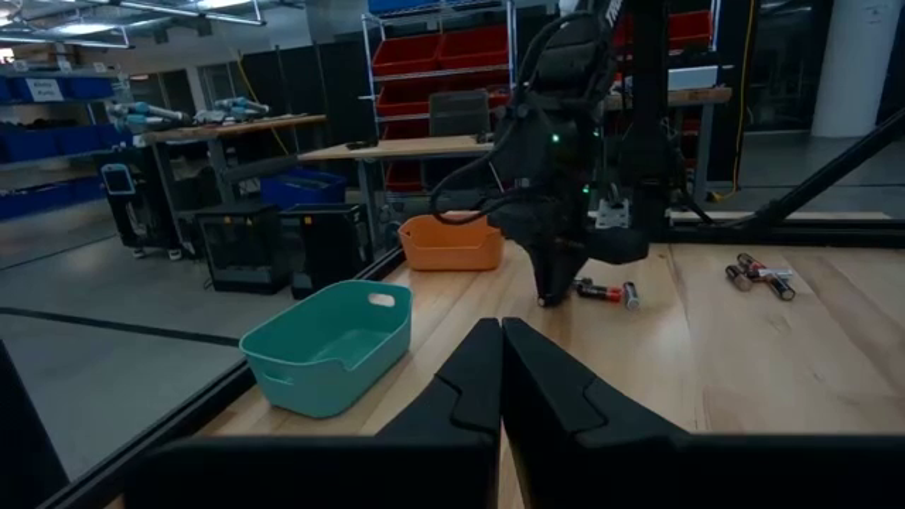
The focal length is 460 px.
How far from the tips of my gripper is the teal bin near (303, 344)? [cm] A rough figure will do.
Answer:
Around 38 centimetres.
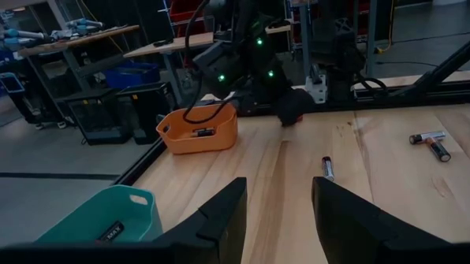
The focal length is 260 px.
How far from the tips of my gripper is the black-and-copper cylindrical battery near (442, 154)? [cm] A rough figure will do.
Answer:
Around 35 centimetres.
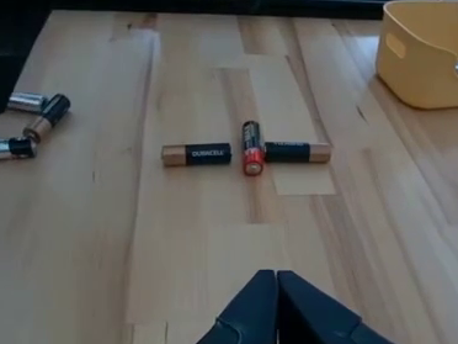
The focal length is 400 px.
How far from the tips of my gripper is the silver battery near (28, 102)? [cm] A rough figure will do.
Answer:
Around 29 centimetres.
